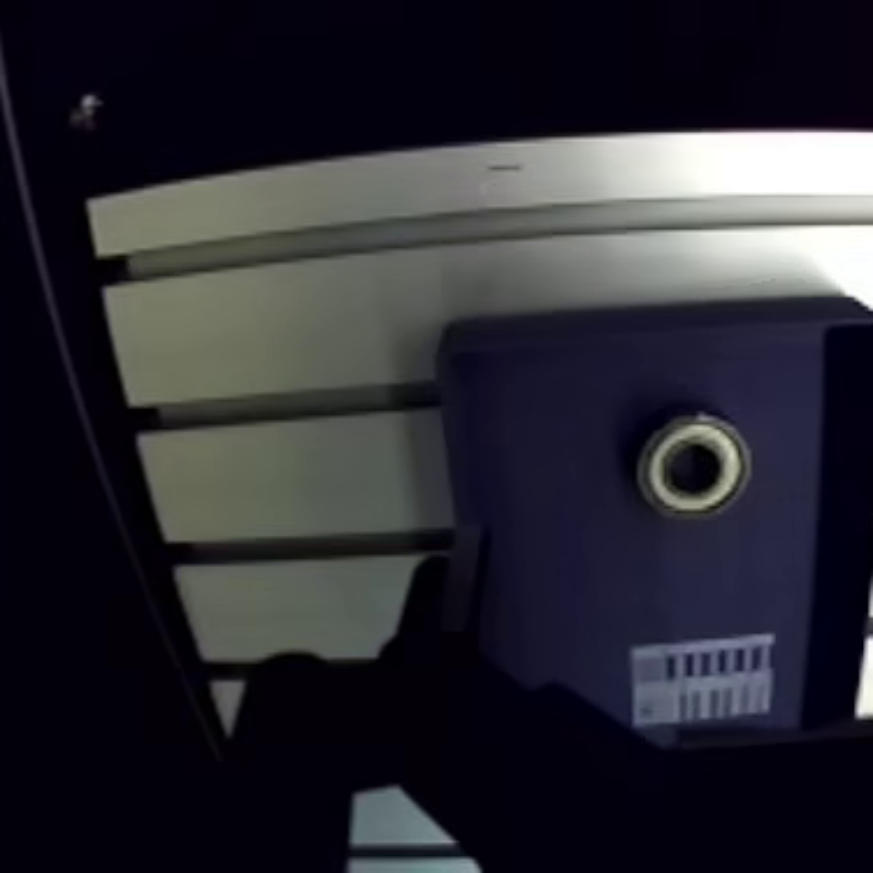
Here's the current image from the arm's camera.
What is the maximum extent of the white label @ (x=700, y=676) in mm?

51

